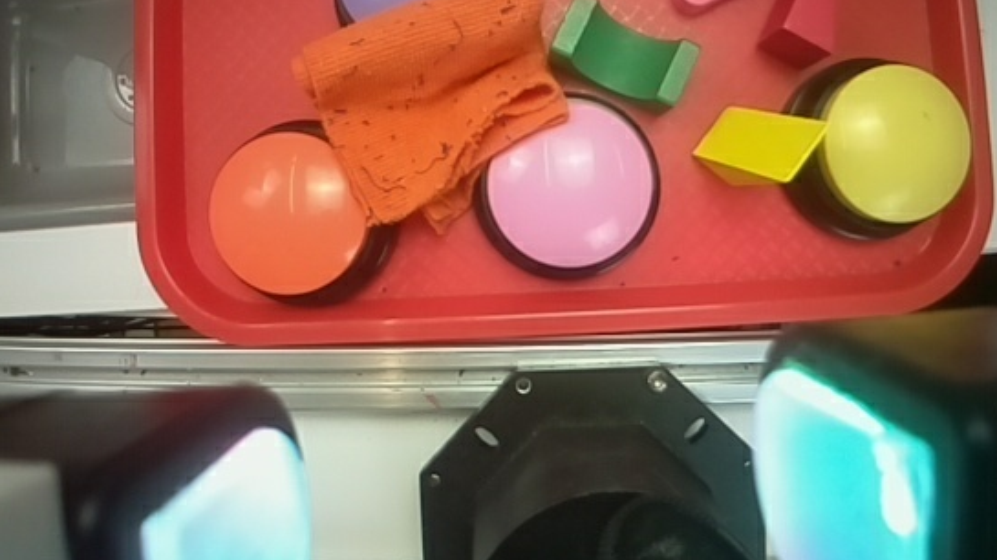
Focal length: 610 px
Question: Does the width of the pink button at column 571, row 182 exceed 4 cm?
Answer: Yes

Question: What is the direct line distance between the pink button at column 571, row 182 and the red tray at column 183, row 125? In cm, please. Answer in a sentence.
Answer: The segment joining the pink button at column 571, row 182 and the red tray at column 183, row 125 has a length of 19.2 cm.

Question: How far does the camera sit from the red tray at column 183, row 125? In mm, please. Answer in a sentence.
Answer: Along the camera's viewing axis, the red tray at column 183, row 125 is 289 mm out.

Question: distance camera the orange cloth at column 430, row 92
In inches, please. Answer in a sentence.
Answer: The camera sees the orange cloth at column 430, row 92 at a depth of 10.3 in.

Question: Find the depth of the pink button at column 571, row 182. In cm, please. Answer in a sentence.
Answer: In camera coordinates, the pink button at column 571, row 182 has a depth of 25.8 cm.

